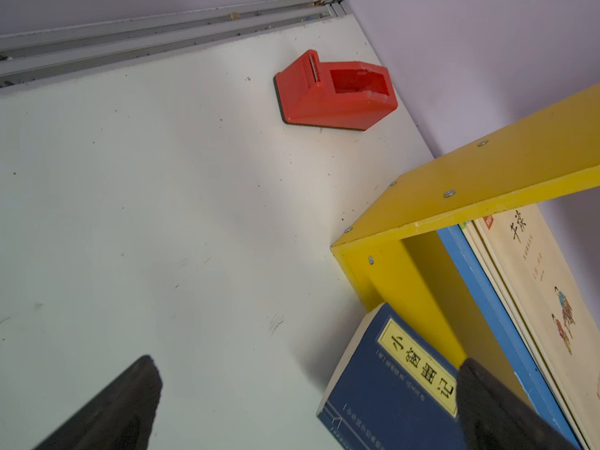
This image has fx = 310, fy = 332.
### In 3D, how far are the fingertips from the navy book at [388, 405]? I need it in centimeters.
Approximately 20.5 centimeters

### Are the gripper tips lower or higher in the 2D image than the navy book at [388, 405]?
Higher

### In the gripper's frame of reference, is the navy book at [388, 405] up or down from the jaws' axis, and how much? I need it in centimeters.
17.1 centimeters down

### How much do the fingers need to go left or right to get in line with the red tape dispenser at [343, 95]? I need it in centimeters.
4.1 centimeters right

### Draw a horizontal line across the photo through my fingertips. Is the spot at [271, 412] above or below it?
Below

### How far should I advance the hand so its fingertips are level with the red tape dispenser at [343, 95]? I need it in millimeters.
Approximately 304 millimeters

